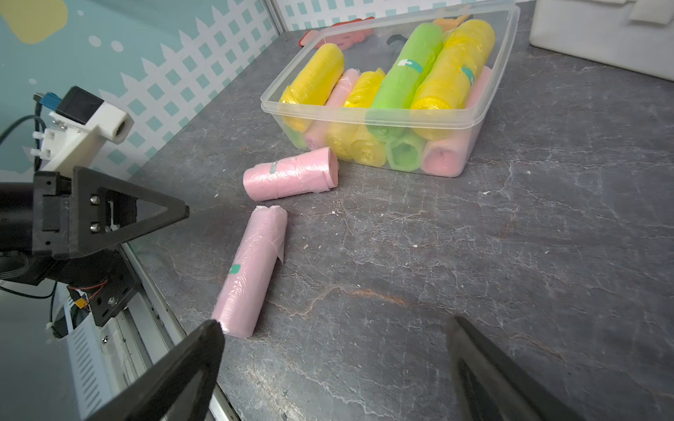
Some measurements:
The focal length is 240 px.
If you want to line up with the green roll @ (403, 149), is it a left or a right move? Right.
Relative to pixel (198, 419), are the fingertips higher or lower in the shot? Higher.
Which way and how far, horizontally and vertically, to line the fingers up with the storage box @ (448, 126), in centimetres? 10.3 cm to the right, 5.1 cm up.
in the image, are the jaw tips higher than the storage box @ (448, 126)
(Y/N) N.
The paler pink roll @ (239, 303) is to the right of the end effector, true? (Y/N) N.
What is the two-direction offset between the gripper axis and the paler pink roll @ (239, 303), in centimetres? 9.6 cm to the left, 10.6 cm down.
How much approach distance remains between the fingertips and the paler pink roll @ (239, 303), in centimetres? 11.2 cm.
